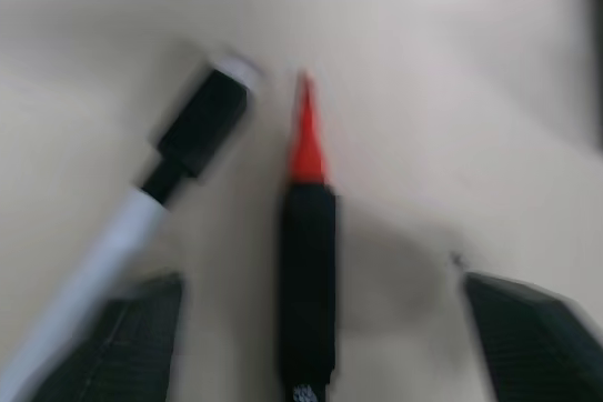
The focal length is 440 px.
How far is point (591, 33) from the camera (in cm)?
12.9
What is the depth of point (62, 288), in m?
0.102
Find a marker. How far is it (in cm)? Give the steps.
Position in the image: (309, 212)
Edges: (279, 295), (335, 296)
Apparent span = √((335 − 279)² + (296 − 295)²) = 56 px
Physical span ≈ 1.3 cm
Depth = focal length × physical span / apparent span = 440 × 1.3 / 56 = 10.2 cm
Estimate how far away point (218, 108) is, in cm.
10.5
